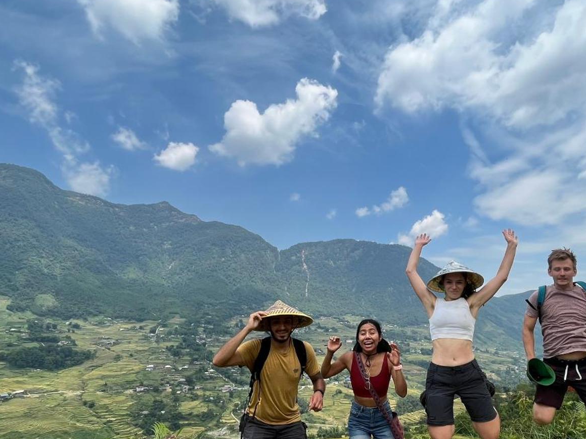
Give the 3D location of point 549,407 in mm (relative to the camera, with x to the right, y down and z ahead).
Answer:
(3438, 2557, 4719)

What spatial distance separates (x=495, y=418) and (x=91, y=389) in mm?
89490

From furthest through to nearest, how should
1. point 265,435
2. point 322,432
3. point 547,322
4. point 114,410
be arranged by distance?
point 114,410
point 322,432
point 547,322
point 265,435

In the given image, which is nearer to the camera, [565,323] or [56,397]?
[565,323]

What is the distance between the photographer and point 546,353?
488cm

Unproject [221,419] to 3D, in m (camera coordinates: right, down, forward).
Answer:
(-11.04, 33.12, 63.46)

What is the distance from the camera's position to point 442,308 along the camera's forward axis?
16.1 ft

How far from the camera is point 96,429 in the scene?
52.7 m

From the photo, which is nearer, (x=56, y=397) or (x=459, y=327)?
(x=459, y=327)

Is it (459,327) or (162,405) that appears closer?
(459,327)

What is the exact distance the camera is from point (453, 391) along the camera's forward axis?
4.58 m

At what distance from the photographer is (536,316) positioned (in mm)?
5129

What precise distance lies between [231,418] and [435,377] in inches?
2701

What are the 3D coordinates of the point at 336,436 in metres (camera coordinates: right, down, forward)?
(4.77, 23.05, 39.17)

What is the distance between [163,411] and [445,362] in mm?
70687

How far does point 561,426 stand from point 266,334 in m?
6.71

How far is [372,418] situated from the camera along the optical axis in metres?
4.45

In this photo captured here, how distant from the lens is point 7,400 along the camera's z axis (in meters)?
70.8

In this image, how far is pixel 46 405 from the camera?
66.6 meters

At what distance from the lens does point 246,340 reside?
4757mm

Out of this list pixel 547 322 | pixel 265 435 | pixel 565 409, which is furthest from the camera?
pixel 565 409

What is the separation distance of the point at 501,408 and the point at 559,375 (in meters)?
34.3

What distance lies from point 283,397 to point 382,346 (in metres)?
1.32
